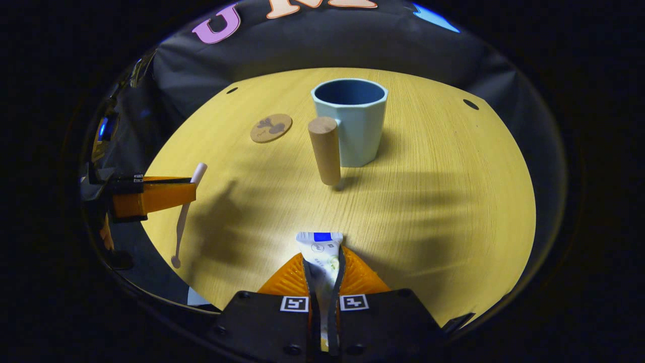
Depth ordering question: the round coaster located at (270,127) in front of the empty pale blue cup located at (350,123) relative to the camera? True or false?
false
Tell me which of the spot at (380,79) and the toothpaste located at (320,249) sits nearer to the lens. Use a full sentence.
The nearer to the camera, of the spot at (380,79) and the toothpaste located at (320,249), is the toothpaste located at (320,249).
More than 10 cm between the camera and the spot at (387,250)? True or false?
true
